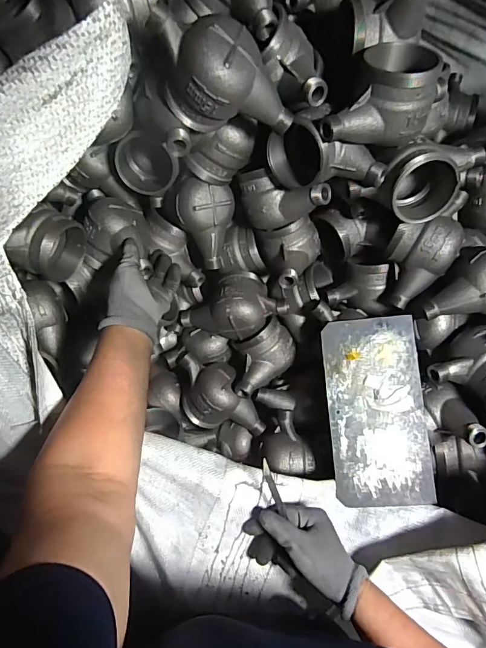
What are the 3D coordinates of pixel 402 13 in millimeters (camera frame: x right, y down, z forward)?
(163, -318, 450)

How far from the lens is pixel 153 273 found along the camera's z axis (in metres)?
0.563

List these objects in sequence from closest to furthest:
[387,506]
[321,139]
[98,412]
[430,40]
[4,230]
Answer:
[4,230]
[98,412]
[321,139]
[387,506]
[430,40]

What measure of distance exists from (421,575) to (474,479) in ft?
0.551

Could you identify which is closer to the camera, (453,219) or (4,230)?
(4,230)

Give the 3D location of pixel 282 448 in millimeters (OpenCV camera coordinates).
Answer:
(56, 179, 609)

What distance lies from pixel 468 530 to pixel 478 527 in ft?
0.038

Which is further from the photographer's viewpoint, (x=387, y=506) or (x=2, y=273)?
(x=387, y=506)

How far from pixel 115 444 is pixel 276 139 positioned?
38.1 centimetres

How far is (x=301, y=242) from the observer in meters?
0.601

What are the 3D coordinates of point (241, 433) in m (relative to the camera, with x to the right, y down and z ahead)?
(-0.003, 0.174, 0.671)

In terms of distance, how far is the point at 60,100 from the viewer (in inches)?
12.54

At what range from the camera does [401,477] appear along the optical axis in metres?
0.541

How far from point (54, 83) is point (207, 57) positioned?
14.7cm

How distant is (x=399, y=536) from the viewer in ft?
1.741

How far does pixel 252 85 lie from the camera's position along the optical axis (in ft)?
1.368

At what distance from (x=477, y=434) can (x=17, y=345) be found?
1.687ft

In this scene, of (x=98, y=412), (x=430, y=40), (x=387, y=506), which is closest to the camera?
(x=98, y=412)

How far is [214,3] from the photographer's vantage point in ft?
1.558

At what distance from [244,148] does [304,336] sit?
27.5cm

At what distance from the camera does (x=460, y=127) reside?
792mm

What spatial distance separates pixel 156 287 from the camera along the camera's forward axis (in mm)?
553
